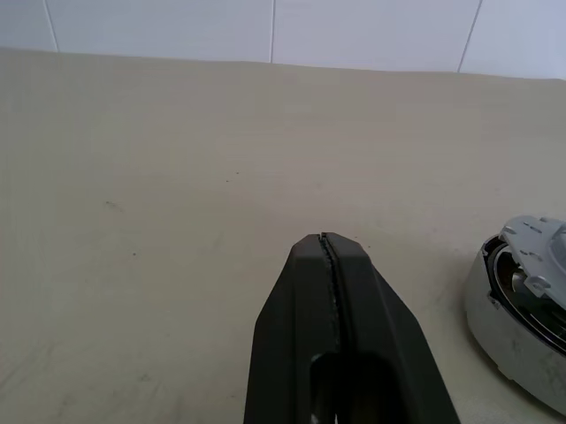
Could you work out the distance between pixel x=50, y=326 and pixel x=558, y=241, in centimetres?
21.3 centimetres
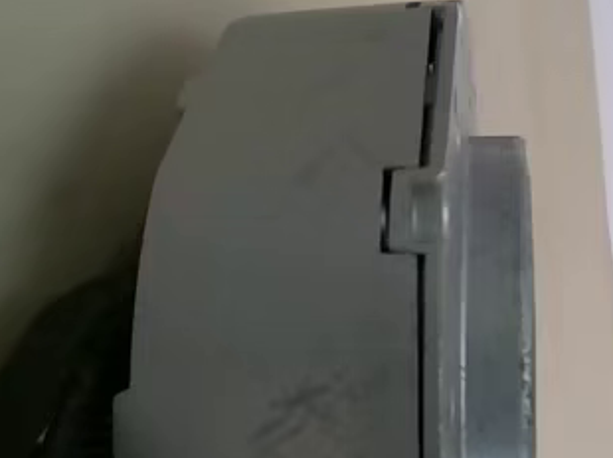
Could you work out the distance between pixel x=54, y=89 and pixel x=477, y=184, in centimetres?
4.9 centimetres
